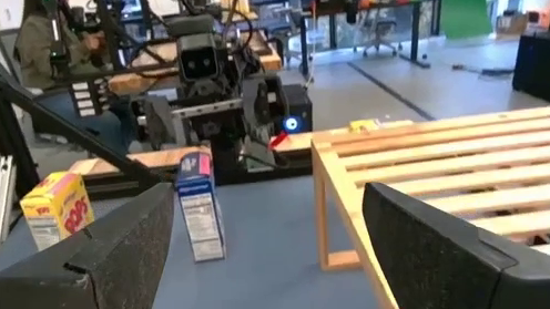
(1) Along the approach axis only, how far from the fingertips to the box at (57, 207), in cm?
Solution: About 28.1 cm, forward only.
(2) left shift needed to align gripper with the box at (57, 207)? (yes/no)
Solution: Yes
